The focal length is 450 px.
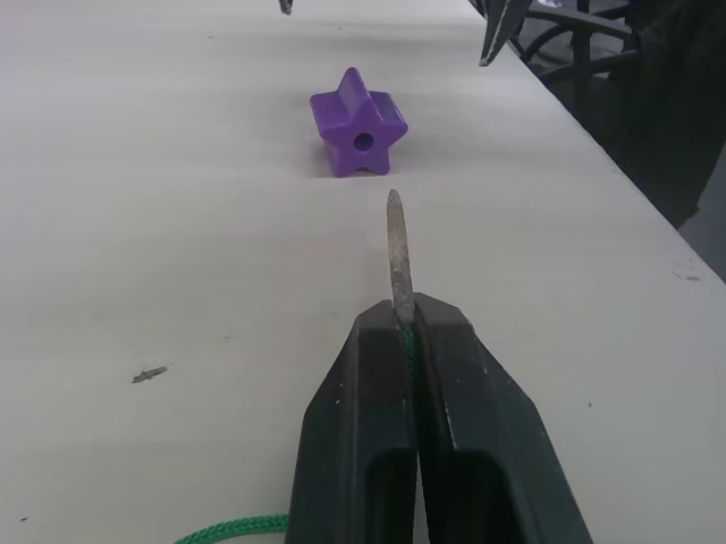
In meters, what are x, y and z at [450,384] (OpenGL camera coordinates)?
(0.013, -0.017, -0.065)

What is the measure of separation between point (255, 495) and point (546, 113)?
22.3 centimetres

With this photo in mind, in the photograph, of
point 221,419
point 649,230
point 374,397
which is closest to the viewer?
point 374,397

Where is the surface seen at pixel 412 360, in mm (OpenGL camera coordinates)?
(9, -16, -78)

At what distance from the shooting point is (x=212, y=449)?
9.4 centimetres

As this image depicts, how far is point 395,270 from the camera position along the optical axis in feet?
0.335

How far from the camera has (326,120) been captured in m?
0.165

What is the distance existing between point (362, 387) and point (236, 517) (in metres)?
0.043

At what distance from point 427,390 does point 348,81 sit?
0.467ft

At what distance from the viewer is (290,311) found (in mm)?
121

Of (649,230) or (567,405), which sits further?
(649,230)

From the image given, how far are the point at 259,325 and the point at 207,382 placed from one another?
2.0cm

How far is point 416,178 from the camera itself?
17.7 centimetres

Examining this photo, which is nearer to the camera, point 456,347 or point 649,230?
point 456,347

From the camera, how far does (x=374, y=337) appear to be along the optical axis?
7.4 cm

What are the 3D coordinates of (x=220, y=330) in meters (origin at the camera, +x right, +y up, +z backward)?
(-0.037, -0.016, -0.117)

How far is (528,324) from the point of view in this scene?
0.396 ft

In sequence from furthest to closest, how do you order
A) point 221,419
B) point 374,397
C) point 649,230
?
1. point 649,230
2. point 221,419
3. point 374,397

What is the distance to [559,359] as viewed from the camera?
0.370 ft

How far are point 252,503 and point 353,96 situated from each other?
5.40 inches

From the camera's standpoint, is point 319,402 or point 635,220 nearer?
point 319,402

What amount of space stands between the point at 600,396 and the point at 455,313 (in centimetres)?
5.0

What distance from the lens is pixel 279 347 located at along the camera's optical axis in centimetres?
11.3
